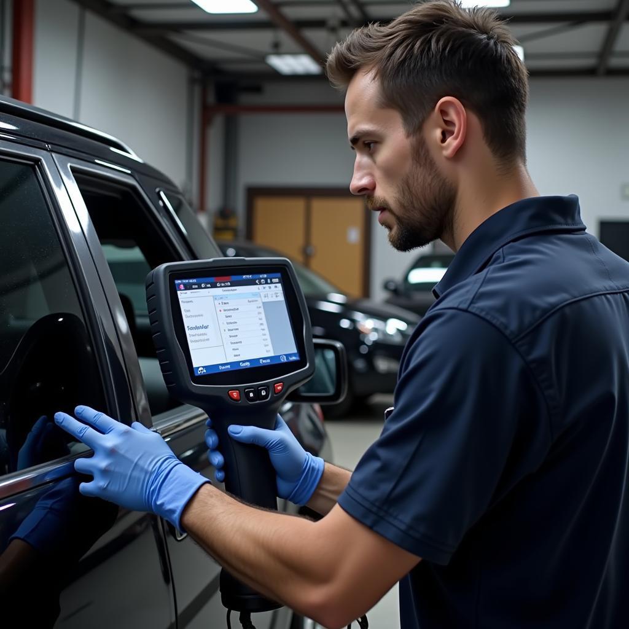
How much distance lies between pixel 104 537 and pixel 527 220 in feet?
2.52

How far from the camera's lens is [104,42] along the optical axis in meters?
9.44

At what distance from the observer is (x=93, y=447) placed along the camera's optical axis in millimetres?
1223

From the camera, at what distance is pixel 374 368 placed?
6.29 meters

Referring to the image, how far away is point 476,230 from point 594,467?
14.6 inches

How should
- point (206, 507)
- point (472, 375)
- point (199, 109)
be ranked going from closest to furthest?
point (472, 375) < point (206, 507) < point (199, 109)

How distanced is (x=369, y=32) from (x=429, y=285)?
783cm

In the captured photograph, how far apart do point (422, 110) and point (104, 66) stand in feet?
29.5

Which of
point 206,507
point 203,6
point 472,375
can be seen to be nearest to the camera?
point 472,375

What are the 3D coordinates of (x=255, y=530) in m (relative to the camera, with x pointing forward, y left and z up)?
(1.14, 0.08, -0.30)

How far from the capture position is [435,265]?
940 cm

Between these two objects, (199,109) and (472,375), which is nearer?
(472,375)

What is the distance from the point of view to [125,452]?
1.22m

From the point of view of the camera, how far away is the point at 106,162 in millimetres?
1568

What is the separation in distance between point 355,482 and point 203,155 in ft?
38.3

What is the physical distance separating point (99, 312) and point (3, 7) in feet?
24.0

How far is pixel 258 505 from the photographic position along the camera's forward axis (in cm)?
135

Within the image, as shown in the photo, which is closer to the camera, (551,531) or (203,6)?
(551,531)

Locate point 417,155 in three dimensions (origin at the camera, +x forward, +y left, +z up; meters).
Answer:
(1.24, -0.16, 0.24)

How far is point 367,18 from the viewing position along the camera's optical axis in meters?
10.3

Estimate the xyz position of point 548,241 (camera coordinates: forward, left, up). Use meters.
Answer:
(1.16, -0.33, 0.10)

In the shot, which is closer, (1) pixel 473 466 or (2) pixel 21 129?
(1) pixel 473 466

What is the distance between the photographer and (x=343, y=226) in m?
13.1
